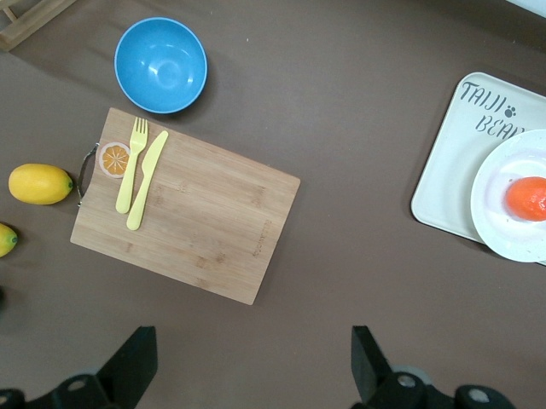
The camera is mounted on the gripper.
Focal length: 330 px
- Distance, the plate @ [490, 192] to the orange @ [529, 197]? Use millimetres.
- That's roughly 60 millimetres.
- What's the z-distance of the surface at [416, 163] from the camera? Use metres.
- About 0.567 metres.
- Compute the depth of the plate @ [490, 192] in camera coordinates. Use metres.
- 0.575 metres from the camera.
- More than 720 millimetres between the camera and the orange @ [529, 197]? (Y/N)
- N
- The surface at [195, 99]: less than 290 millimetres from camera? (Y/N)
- N
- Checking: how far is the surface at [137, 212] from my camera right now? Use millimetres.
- Around 547 millimetres.
